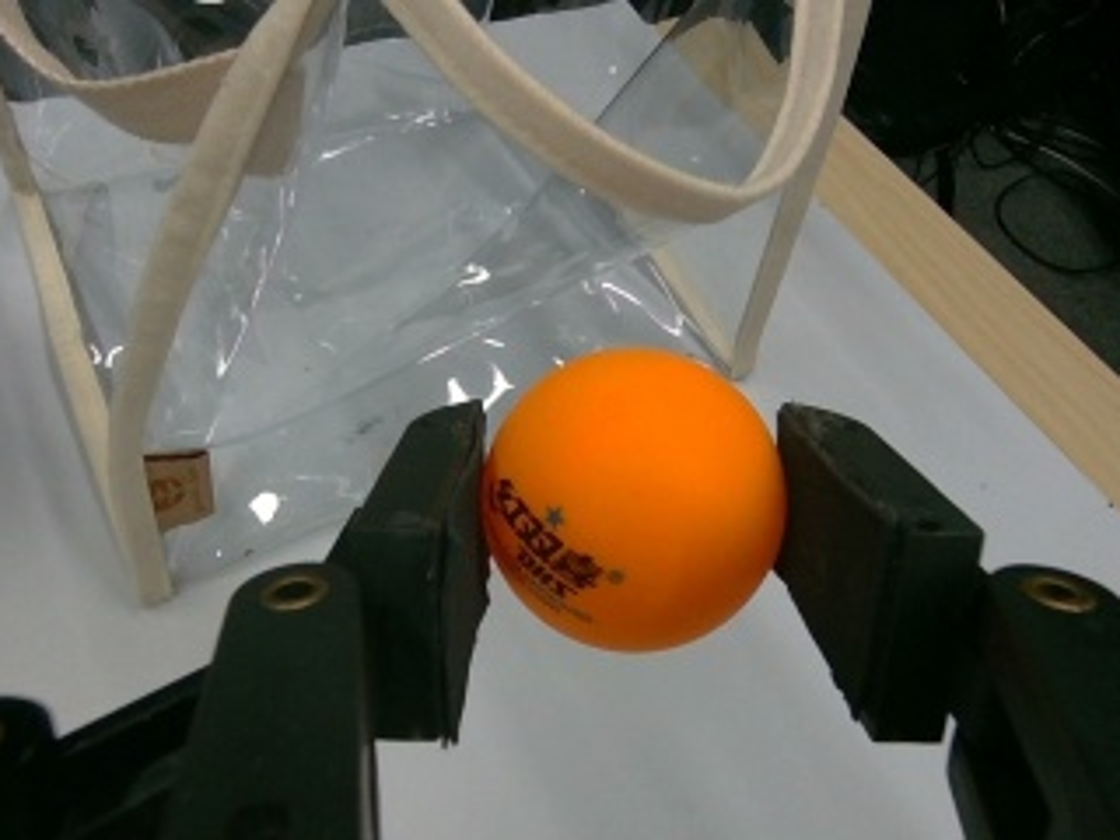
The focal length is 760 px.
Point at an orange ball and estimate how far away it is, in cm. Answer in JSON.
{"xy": [635, 488], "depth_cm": 7.4}
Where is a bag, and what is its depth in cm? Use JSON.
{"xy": [365, 201], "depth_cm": 36.0}
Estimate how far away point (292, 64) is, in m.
0.145
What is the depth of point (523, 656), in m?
0.256
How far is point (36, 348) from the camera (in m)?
0.289
